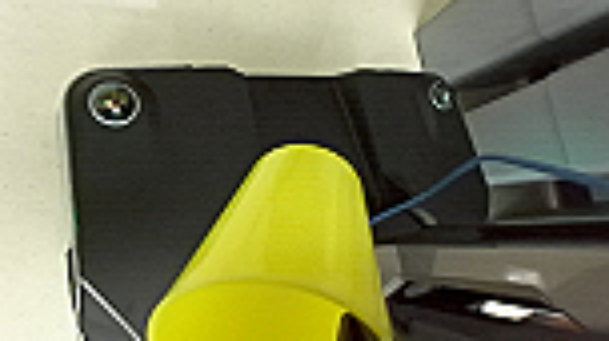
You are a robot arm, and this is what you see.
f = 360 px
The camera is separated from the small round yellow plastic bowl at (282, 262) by 11.4 cm.
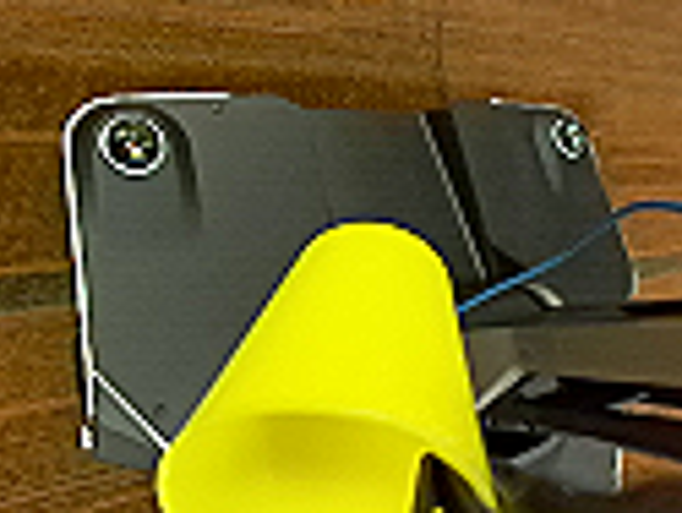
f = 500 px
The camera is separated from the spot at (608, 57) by 102.3 cm.
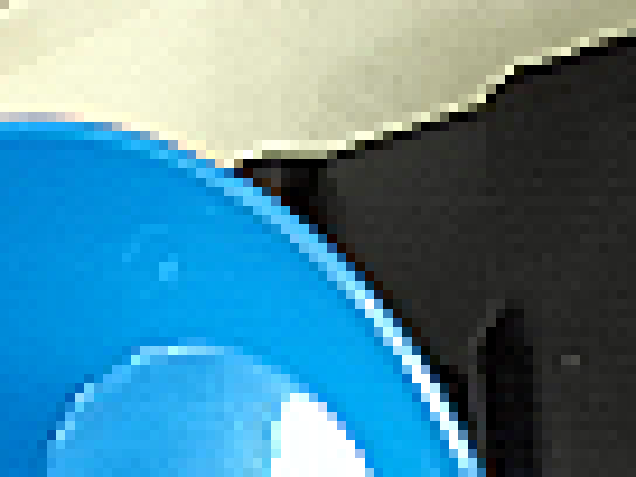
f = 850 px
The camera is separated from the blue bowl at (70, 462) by 20.6 cm.
